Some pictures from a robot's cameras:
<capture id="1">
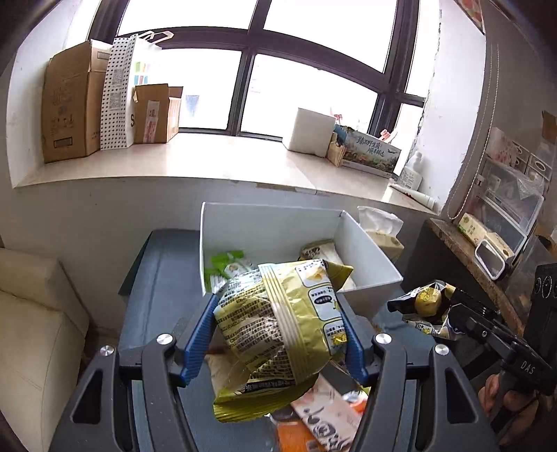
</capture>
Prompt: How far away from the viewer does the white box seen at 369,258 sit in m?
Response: 0.362 m.

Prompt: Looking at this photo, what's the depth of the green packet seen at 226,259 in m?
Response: 0.387 m.

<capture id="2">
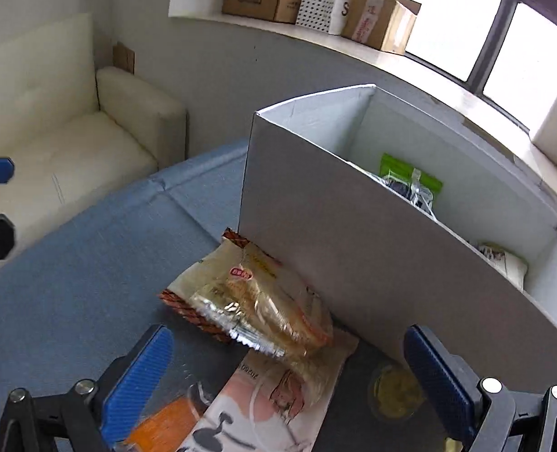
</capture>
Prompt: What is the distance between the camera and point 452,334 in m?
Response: 0.138 m.

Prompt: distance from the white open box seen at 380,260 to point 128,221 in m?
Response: 0.217 m.

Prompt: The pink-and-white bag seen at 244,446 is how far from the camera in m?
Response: 0.098 m.

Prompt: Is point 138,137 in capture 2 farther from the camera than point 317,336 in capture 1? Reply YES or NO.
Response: YES.

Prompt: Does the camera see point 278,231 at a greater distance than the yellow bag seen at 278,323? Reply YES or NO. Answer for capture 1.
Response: YES.

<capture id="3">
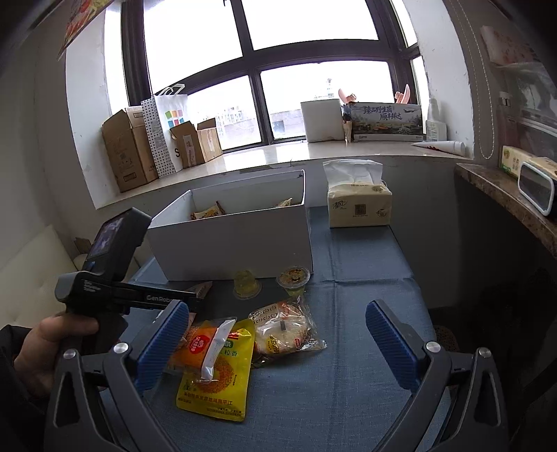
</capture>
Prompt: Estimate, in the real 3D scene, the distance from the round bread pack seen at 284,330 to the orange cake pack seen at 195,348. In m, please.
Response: 0.103 m.

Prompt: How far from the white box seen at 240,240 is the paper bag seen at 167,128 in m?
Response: 0.820 m.

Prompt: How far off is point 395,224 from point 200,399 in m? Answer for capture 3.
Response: 0.595 m.

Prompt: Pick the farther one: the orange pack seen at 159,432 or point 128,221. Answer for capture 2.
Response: Point 128,221.

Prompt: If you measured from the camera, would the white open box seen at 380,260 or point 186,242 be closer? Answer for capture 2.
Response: The white open box seen at 380,260.

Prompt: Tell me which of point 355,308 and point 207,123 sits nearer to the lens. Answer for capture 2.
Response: Point 355,308.

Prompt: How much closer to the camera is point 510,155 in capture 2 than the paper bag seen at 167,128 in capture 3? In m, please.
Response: 0.521 m.

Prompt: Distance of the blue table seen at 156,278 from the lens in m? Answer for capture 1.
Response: 0.340 m.

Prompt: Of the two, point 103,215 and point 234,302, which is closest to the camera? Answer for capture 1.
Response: Point 234,302.

